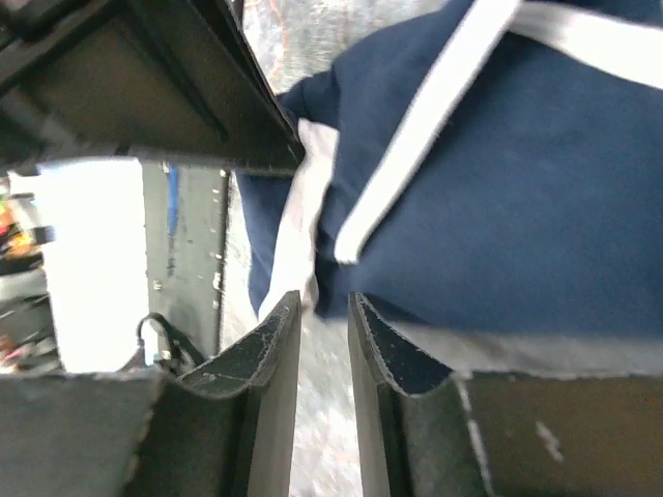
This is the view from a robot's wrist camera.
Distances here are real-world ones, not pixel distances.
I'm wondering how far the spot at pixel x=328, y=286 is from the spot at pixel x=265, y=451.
Around 9.6 cm
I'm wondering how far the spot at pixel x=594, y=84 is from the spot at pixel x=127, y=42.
Around 12.1 cm
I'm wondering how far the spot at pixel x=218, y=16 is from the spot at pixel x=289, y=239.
Around 8.0 cm
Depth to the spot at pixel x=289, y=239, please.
Around 16.1 cm
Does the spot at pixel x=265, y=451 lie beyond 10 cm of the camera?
No
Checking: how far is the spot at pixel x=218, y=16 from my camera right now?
Around 12.2 cm
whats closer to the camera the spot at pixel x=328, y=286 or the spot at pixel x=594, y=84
The spot at pixel x=594, y=84
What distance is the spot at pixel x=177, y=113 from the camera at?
Around 12.5 cm
